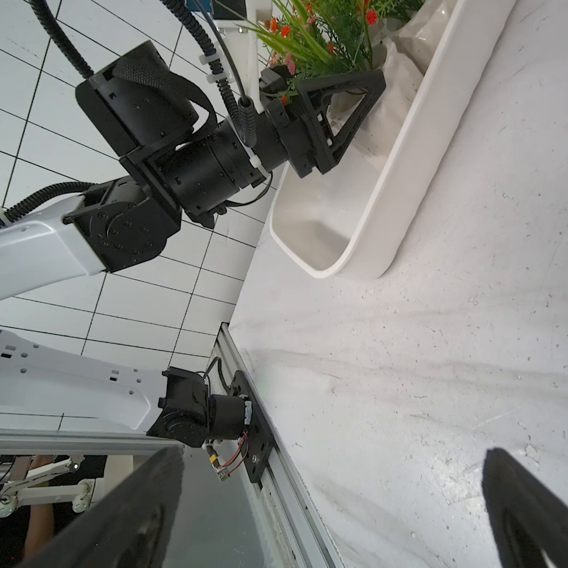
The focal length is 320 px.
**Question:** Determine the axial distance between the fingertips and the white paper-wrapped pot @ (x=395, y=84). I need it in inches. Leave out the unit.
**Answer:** 10.5

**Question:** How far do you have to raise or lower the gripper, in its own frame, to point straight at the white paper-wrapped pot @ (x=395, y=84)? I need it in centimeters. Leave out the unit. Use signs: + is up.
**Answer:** +11.0

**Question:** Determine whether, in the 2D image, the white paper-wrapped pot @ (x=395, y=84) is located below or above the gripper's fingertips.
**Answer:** above

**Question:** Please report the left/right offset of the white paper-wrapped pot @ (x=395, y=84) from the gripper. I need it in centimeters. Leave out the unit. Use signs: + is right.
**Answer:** +5.6

